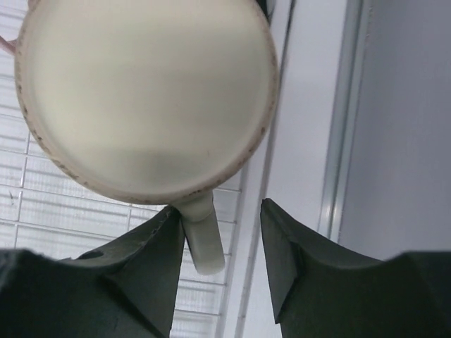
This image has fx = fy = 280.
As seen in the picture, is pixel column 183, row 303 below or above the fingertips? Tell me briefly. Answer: In the picture, pixel column 183, row 303 is below the fingertips.
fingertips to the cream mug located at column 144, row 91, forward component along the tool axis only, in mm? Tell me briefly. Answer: Close to 6 mm.
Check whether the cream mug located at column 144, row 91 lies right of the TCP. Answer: No
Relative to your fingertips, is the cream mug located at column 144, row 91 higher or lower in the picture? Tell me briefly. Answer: The cream mug located at column 144, row 91 is higher in the picture.
